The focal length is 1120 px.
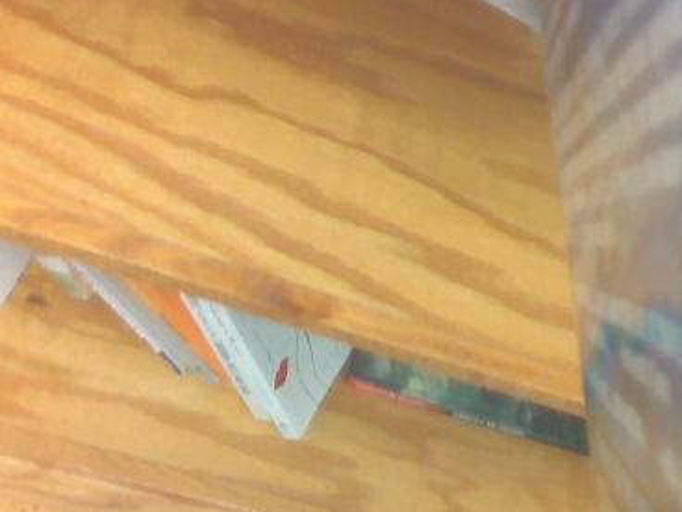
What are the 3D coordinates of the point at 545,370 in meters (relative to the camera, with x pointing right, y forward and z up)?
(0.110, 0.598, -0.061)

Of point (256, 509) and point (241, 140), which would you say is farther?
point (256, 509)

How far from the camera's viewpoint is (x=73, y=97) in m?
0.596

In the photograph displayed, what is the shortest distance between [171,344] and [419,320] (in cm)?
34.3

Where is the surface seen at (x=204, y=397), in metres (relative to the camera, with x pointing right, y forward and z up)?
(-0.112, 0.936, -0.117)

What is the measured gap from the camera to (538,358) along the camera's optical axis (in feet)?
1.966

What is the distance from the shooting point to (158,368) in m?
0.937

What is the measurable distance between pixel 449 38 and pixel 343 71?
0.074 metres

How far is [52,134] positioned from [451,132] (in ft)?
0.709

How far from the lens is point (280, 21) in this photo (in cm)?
64.8

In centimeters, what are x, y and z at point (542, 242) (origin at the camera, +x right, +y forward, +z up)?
(11.4, 63.1, 0.8)

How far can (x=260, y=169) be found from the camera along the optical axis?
1.986ft

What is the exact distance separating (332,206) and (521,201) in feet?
0.369

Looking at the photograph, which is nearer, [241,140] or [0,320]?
[241,140]

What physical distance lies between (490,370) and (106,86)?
0.249 meters

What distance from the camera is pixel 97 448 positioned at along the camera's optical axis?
901 millimetres

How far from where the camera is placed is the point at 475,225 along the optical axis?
625mm

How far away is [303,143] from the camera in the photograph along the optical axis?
2.030ft

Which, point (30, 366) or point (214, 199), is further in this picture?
point (30, 366)

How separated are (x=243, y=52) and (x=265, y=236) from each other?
0.365 feet

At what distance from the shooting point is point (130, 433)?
35.85 inches
